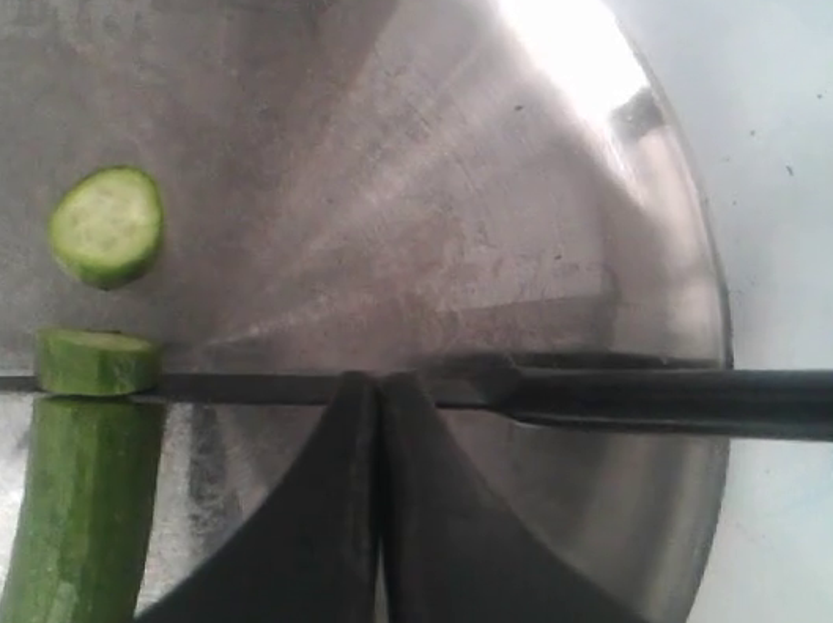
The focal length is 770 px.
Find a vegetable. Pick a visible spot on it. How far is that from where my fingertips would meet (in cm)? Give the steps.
Where the fingertips would meet: pixel (380, 431), depth: about 12.0 cm
Vegetable: pixel (82, 513), depth: about 12.7 cm
Ahead = object depth - fingertip depth = 12.7 - 12.0 = 0.7 cm
Right of the fingertips: about -4.8 cm
Down from the fingertips: about 1.5 cm
Distance = sqrt(ahead^2 + right^2 + down^2) = sqrt(0.7^2 + (-4.8)^2 + 1.5^2) = 5.1 cm
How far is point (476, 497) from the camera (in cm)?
8.2
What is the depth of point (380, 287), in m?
0.175
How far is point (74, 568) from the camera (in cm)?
12.4
